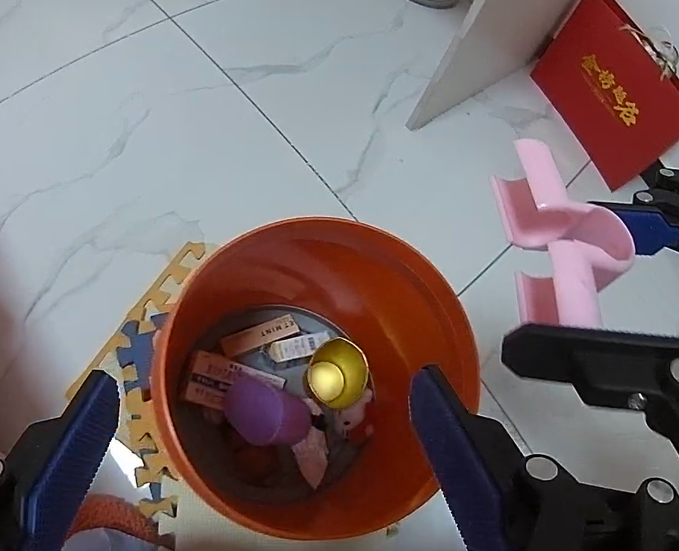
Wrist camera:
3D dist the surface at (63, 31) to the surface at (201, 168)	49cm
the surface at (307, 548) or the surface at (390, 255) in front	The surface at (390, 255)
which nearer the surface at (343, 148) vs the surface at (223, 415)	The surface at (223, 415)
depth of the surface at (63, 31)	74cm
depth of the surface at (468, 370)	31cm
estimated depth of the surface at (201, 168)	70cm
